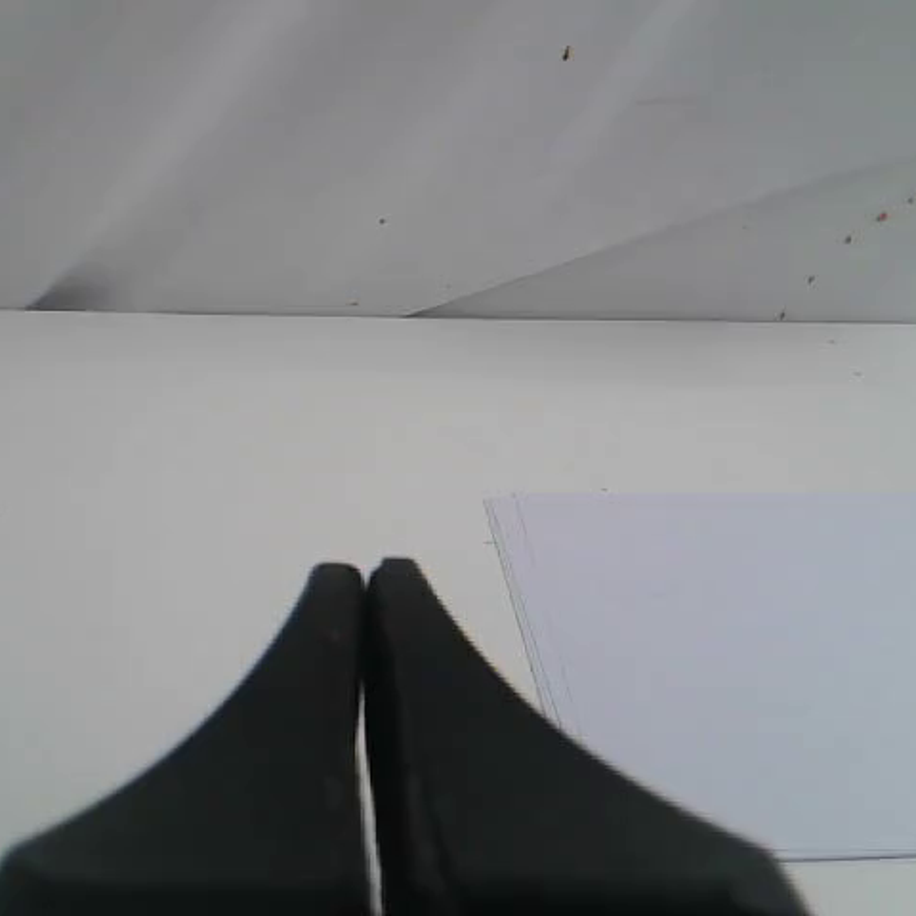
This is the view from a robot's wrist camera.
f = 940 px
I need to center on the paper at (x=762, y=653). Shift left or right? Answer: right
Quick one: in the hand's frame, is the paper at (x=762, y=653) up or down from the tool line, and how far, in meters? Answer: down: 0.166
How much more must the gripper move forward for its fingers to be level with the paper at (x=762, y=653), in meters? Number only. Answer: 0.244
